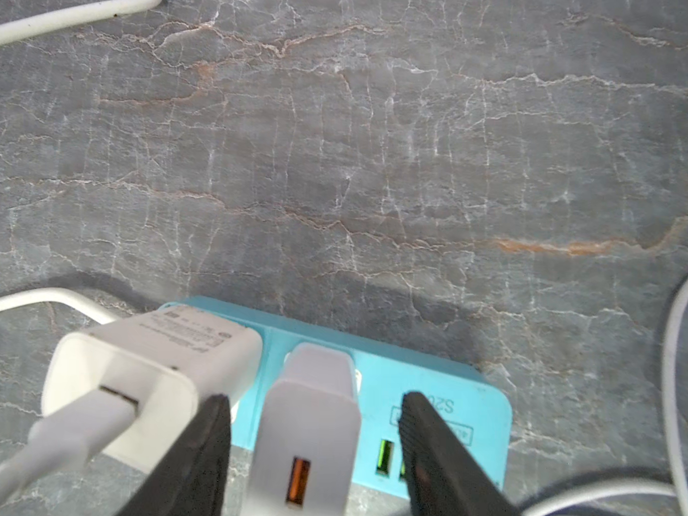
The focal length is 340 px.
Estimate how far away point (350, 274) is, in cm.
18.0
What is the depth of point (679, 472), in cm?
14.4
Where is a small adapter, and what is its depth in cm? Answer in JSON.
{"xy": [308, 435], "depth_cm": 9.3}
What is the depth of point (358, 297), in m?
0.178
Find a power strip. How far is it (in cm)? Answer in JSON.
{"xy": [394, 371], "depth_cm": 14.3}
